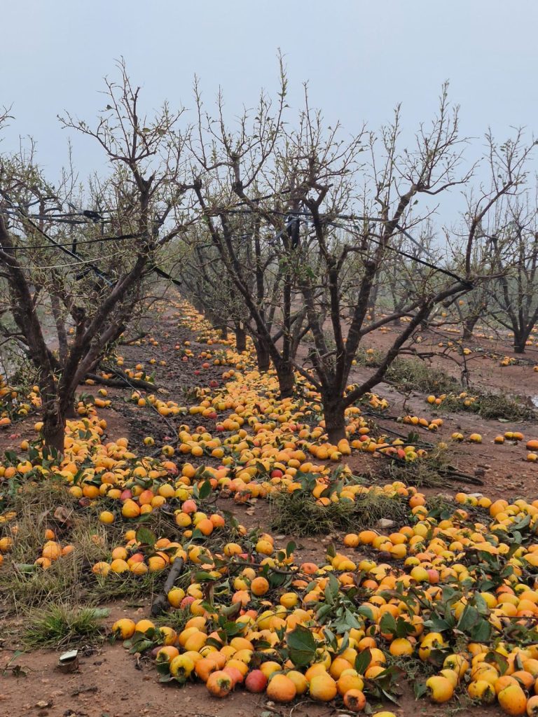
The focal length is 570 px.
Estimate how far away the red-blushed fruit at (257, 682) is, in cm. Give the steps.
Edge pixels: (256, 669), (256, 693)
Actual size ~ 11.0 cm
Apparent size = 693 - 669 = 24 px
Depth = focal length * actual size / apparent size = 570 * 11.0 / 24 = 261.2 cm
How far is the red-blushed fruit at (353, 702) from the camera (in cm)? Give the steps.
Edge pixels: (342, 700), (366, 700)
Actual size ~ 9.9 cm
Apparent size = 366 - 342 = 24 px
Depth = focal length * actual size / apparent size = 570 * 9.9 / 24 = 235.1 cm
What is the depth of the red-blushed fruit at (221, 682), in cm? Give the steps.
Edge pixels: (205, 684), (234, 684)
Actual size ~ 12.5 cm
Apparent size = 234 - 205 = 29 px
Depth = focal length * actual size / apparent size = 570 * 12.5 / 29 = 245.7 cm
